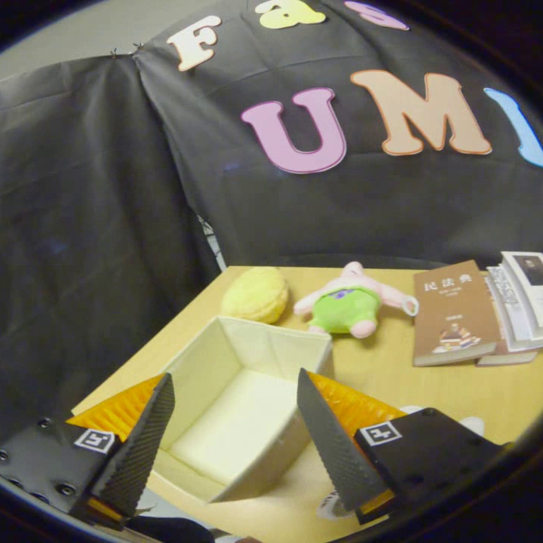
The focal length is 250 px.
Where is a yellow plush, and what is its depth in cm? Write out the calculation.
Position in the image: (255, 294)
Opposite edges: (228, 288), (288, 298)
Size in pixels = √((288 − 228)² + (298 − 288)²) = 61 px
Actual size ≈ 14.2 cm
Distance = focal length × actual size / size in pixels = 250 × 14.2 / 61 = 58.2 cm
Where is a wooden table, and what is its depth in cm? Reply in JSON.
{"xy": [426, 391], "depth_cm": 27.3}
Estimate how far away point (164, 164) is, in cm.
78.7
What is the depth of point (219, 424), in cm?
35.9
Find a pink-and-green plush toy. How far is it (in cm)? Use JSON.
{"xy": [352, 306], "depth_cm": 40.2}
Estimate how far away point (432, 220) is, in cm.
53.9
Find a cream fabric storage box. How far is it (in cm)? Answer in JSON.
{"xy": [237, 407], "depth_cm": 37.8}
